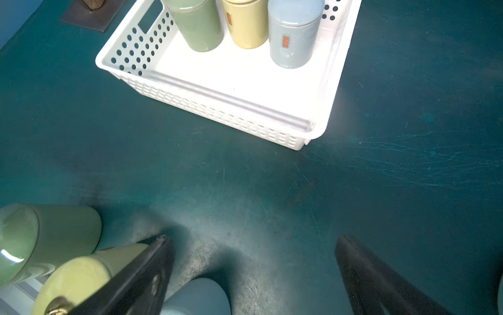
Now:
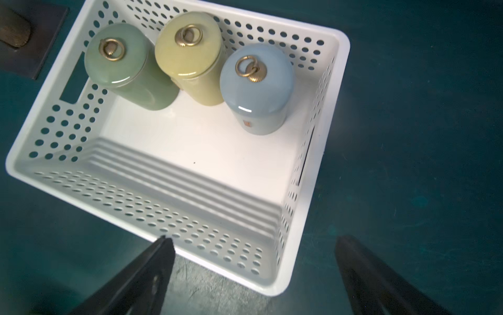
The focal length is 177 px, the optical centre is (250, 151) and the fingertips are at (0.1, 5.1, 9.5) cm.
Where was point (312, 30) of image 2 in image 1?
out of view
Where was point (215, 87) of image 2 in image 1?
[258, 22]
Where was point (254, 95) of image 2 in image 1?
[295, 7]
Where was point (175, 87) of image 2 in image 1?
[220, 33]
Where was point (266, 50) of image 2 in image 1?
out of view
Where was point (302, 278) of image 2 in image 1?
[328, 177]
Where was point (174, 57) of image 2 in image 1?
out of view
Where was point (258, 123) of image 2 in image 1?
[295, 37]
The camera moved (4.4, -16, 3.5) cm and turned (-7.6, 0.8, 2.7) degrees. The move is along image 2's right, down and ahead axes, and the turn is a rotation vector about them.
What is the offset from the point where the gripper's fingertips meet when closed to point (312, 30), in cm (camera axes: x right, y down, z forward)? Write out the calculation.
Same point in image 1: out of view, so can't triangulate
Depth by eye ≈ 19.2 cm
Right of the camera ≈ 6.7 cm
Down from the camera ≈ -12.3 cm
From the fingertips = (right, down, depth) - fingertips = (6.7, -12.3, 19.2) - (0.1, 5.1, 9.5) = (6.6, -17.4, 9.7) cm
Between the fingers? no
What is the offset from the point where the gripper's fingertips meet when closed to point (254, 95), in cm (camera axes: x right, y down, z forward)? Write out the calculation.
Same point in image 1: (295, 7)
Lens distortion: small, but non-square pixels can throw off triangulation
Depth by eye ≈ 17.8 cm
Right of the camera ≈ 0.4 cm
Down from the camera ≈ -5.2 cm
From the fingertips = (right, down, depth) - fingertips = (0.4, -5.2, 17.8) - (0.1, 5.1, 9.5) = (0.3, -10.3, 8.3) cm
Between the fingers? no
